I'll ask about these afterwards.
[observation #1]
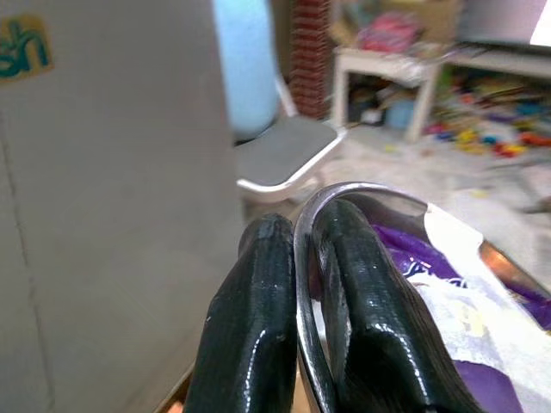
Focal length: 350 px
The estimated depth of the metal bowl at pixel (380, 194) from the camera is 0.157 m.
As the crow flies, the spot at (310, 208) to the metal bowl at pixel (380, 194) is 0.060 m.
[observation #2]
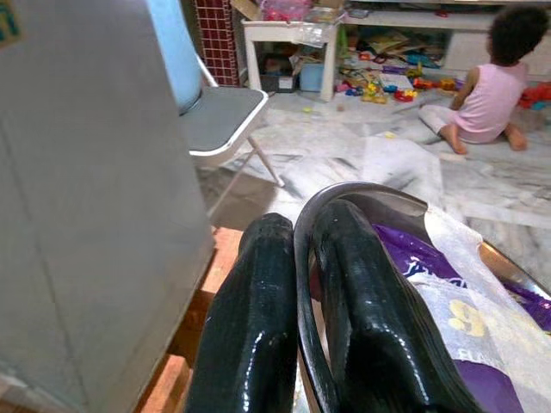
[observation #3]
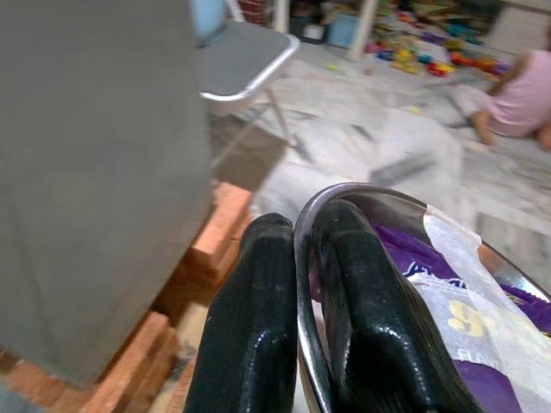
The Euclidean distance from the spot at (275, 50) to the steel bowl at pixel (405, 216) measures 0.841 m.
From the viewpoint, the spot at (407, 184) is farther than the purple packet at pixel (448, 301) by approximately 1.075 m.
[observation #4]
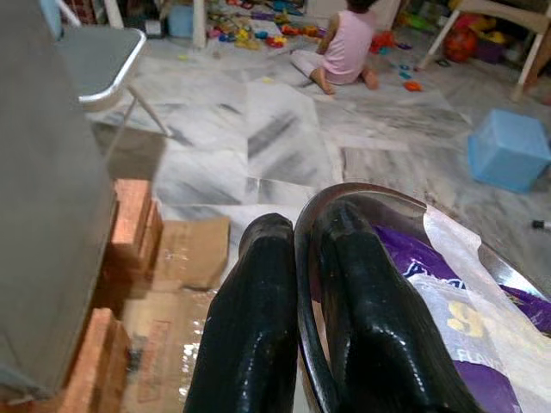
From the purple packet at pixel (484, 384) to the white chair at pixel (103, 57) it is 1.033 m.
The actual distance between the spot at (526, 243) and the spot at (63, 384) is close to 1.389 m.
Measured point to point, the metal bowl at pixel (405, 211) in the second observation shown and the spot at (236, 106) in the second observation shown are 0.915 m apart.
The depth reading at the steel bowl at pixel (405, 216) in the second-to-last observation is 0.164 m.
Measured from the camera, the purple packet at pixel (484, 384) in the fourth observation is 0.103 m away.
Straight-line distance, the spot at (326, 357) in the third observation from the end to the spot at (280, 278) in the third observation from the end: 0.021 m.
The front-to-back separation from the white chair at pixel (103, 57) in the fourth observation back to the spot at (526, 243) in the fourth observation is 0.329 m.
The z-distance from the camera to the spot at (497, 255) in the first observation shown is 0.172 m.
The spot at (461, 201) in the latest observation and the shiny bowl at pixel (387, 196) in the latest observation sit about 1.313 m from each other.
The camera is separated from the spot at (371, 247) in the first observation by 0.070 m.
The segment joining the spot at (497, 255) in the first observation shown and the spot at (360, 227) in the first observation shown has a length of 0.131 m.
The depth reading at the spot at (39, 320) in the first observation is 0.367 m.
